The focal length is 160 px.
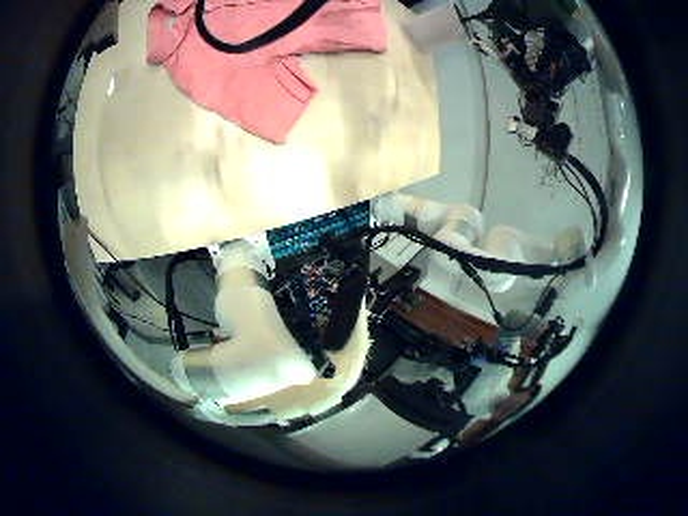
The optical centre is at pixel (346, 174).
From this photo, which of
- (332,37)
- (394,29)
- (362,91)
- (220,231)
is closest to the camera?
(220,231)

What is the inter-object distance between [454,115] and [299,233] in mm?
1158

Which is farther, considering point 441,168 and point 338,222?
point 441,168

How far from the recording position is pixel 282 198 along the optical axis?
1.042ft

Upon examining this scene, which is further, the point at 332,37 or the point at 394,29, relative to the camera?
the point at 394,29

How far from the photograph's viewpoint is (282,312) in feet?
1.565

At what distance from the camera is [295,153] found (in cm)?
32.3

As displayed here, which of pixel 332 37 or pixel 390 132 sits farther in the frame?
pixel 390 132

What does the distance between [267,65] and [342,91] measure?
0.596ft

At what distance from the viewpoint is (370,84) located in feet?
1.352

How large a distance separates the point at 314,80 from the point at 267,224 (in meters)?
0.321

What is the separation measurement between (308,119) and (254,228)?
0.251 m

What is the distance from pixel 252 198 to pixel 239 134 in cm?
12.2

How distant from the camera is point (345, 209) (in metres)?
0.469

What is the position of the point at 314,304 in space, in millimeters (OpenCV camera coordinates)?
(-121, 499, 511)

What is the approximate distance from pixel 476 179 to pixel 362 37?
107.4 cm

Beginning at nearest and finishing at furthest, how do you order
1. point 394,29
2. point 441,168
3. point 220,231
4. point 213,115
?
point 213,115
point 220,231
point 394,29
point 441,168

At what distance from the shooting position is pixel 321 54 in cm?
31.9

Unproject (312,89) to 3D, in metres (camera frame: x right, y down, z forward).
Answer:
(-0.070, -0.176, 0.309)

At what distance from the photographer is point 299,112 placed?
303 mm

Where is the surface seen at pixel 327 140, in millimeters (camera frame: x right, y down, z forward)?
(-42, -75, 361)

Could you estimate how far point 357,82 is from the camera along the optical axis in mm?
387

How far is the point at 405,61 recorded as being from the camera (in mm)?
488
